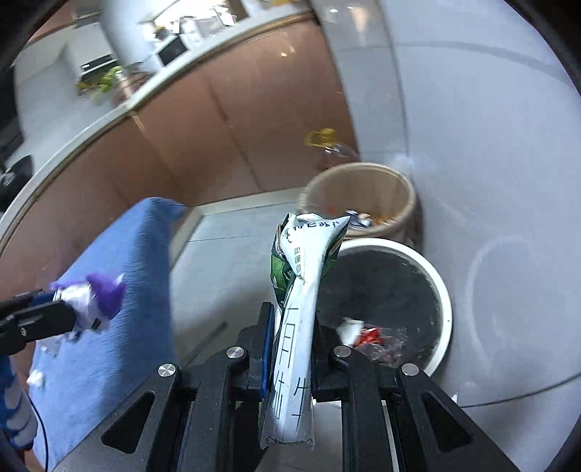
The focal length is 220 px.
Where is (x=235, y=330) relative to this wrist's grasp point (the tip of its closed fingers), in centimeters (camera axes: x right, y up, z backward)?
(-17.0, -21.7, -55.8)

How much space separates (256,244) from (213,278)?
224 mm

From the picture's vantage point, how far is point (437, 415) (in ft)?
0.147

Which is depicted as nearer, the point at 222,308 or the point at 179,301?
the point at 222,308

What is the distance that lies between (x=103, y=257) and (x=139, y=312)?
222 mm

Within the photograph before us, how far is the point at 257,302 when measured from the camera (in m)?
0.727

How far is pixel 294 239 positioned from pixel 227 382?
2.39 inches

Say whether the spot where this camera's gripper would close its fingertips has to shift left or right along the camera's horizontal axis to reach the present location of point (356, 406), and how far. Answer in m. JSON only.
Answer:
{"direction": "right", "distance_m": 0.018}

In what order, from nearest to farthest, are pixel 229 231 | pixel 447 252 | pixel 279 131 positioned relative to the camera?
pixel 447 252 → pixel 279 131 → pixel 229 231

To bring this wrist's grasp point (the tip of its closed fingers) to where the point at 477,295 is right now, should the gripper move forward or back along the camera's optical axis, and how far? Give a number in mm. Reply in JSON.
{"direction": "forward", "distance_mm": 54}

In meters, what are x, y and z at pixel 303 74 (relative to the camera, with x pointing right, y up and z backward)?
(0.052, 0.561, -0.538)

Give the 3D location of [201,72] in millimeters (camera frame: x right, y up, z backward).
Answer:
(-309, 649, -562)

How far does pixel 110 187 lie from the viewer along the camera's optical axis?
68.9cm

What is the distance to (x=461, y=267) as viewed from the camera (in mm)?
238

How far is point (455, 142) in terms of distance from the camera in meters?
0.194

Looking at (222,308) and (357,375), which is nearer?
(357,375)

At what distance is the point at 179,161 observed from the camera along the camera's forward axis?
36.11 inches

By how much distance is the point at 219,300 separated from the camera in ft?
2.603

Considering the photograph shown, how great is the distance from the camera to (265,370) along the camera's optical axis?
0.232 ft

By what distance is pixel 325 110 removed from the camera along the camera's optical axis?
0.625m

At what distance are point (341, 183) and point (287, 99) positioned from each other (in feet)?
1.166

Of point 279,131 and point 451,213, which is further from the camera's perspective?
point 279,131

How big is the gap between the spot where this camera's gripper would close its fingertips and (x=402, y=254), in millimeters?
247

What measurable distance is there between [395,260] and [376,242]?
43mm

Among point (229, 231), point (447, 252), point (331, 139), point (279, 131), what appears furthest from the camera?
point (229, 231)

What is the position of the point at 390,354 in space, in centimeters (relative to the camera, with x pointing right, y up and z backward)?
(19.8, -19.6, -36.5)

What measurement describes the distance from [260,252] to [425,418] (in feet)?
2.787
